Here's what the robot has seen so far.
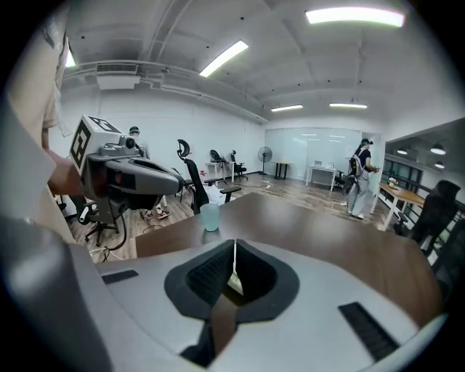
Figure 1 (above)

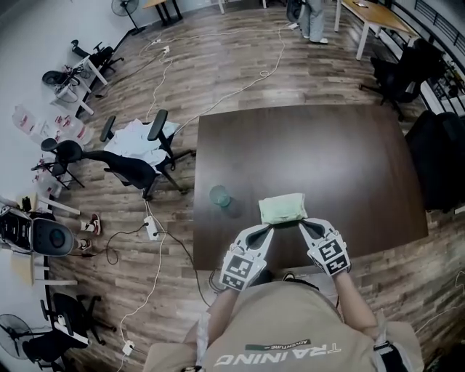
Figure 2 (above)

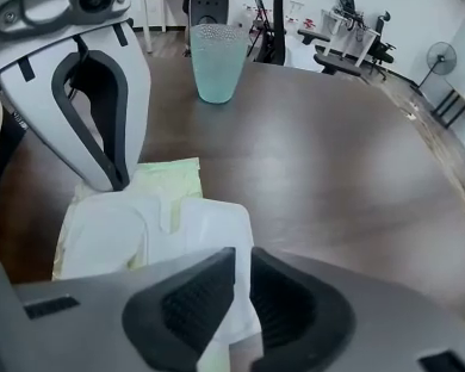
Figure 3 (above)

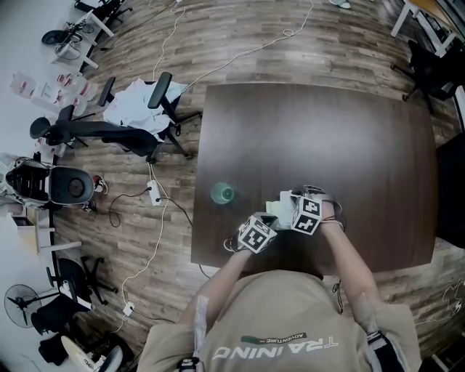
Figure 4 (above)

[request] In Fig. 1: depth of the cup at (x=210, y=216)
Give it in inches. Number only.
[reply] 16.2
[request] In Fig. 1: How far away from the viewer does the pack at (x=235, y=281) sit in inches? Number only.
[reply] 8.2
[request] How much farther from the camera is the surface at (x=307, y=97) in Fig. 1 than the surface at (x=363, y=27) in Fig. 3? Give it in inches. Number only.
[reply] 59.2
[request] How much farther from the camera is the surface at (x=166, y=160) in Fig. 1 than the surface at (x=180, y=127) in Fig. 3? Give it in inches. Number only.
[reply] 101.3
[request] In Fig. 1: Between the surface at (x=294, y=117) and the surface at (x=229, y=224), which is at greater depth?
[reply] surface at (x=294, y=117)
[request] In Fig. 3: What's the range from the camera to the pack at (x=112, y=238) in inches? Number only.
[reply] 4.0
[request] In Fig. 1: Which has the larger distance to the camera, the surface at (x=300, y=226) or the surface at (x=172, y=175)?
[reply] surface at (x=300, y=226)
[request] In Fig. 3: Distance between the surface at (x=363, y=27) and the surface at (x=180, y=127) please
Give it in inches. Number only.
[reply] 141.8
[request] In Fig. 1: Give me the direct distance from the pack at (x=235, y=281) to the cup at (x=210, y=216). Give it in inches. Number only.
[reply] 9.8
